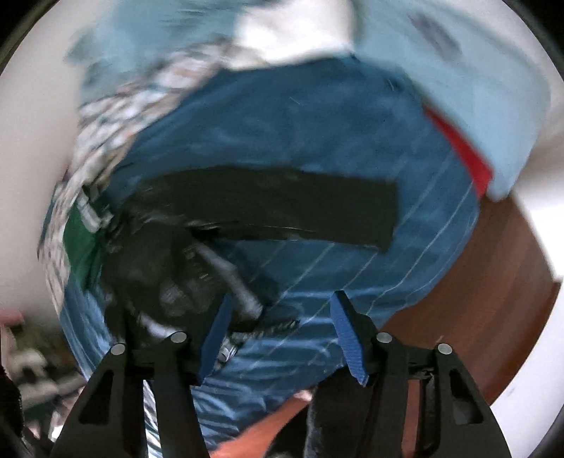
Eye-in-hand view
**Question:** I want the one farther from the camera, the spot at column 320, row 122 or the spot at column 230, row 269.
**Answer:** spot at column 230, row 269

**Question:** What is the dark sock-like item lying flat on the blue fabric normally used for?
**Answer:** It looks like a sock, which is worn on the foot to keep it warm and comfortable.

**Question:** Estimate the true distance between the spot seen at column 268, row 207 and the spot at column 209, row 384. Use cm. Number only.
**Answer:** 35.5

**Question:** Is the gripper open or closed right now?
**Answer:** The gripper is open, with a wide gap between its two black fingers.

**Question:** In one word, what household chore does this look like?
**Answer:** Laundry

